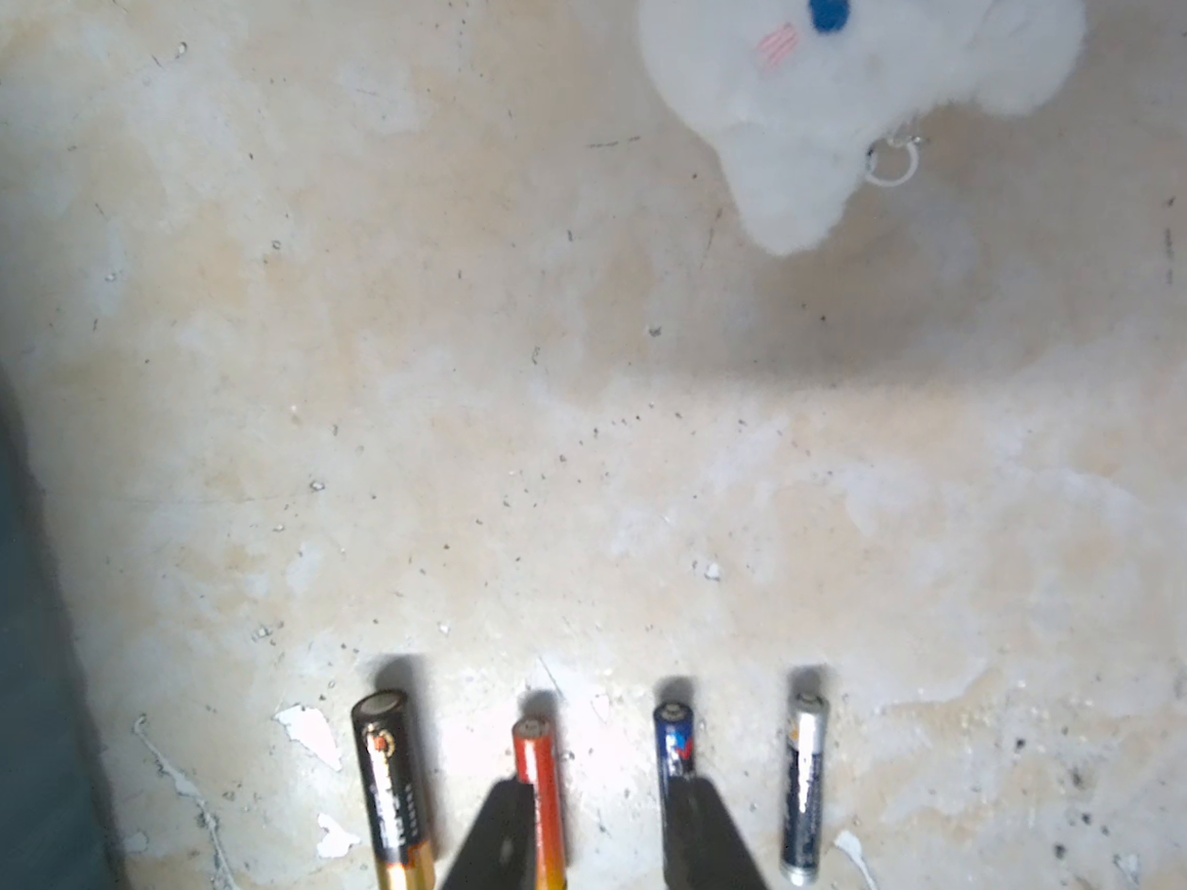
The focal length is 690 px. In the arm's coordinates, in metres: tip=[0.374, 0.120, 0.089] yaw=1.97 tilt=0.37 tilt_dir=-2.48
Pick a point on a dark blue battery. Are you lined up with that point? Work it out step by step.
Dark blue battery: pixel (676, 745)
Spot straight below the gripper: (618, 617)
Offset right in the picture ≈ 0.014 m
Offset up in the picture ≈ -0.026 m
Picture right, in the arm's axes = (cos(yaw), sin(yaw)) = (cos(1.97), sin(1.97)) = (-0.389, 0.921)
Picture up, in the arm's axes = (-sin(yaw), cos(yaw)) = (-0.921, -0.389)
Move = offset right · picture right + offset up · picture up = 0.014 · (-0.389, 0.921) + (-0.026) · (-0.921, -0.389) = (0.018, 0.023) m
New position = tip + move = (0.374, 0.120) + (0.018, 0.023) = (0.392, 0.143) m
Distance to move = √(0.018² + 0.023²) = 0.029 m
Lined up (within 0.02 m)? 0.029 ≥ 0.02, so no
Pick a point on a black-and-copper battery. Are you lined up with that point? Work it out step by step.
Black-and-copper battery: pixel (394, 800)
Spot straight below the gripper: (618, 617)
Offset right in the picture ≈ -0.054 m
Offset up in the picture ≈ -0.042 m
Picture right, in the arm's axes = (cos(yaw), sin(yaw)) = (cos(1.97), sin(1.97)) = (-0.389, 0.921)
Picture up, in the arm's axes = (-sin(yaw), cos(yaw)) = (-0.921, -0.389)
Move = offset right · picture right + offset up · picture up = -0.054 · (-0.389, 0.921) + (-0.042) · (-0.921, -0.389) = (0.060, -0.033) m
New position = tip + move = (0.374, 0.120) + (0.060, -0.033) = (0.434, 0.087) m
Distance to move = √(0.060² + (-0.033)²) = 0.068 m
Lined up (within 0.02 m)? 0.068 ≥ 0.02, so no
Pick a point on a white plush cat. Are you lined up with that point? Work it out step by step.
White plush cat: pixel (855, 5)
Spot straight below the gripper: (618, 617)
Offset right in the picture ≈ 0.038 m
Offset up in the picture ≈ 0.114 m
Picture right, in the arm's axes = (cos(yaw), sin(yaw)) = (cos(1.97), sin(1.97)) = (-0.389, 0.921)
Picture up, in the arm's axes = (-sin(yaw), cos(yaw)) = (-0.921, -0.389)
Move = offset right · picture right + offset up · picture up = 0.038 · (-0.389, 0.921) + 0.114 · (-0.921, -0.389) = (-0.120, -0.009) m
New position = tip + move = (0.374, 0.120) + (-0.120, -0.009) = (0.254, 0.111) m
Distance to move = √((-0.120)² + (-0.009)²) = 0.120 m
Lined up (within 0.02 m)? 0.120 ≥ 0.02, so no
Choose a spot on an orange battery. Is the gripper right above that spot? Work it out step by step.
Orange battery: pixel (540, 751)
Spot straight below the gripper: (618, 617)
Offset right in the picture ≈ -0.018 m
Offset up in the picture ≈ -0.030 m
Picture right, in the arm's axes = (cos(yaw), sin(yaw)) = (cos(1.97), sin(1.97)) = (-0.389, 0.921)
Picture up, in the arm's axes = (-sin(yaw), cos(yaw)) = (-0.921, -0.389)
Move = offset right · picture right + offset up · picture up = -0.018 · (-0.389, 0.921) + (-0.030) · (-0.921, -0.389) = (0.035, -0.005) m
New position = tip + move = (0.374, 0.120) + (0.035, -0.005) = (0.409, 0.115) m
Distance to move = √(0.035² + (-0.005)²) = 0.035 m
Lined up (within 0.02 m)? 0.035 ≥ 0.02, so no
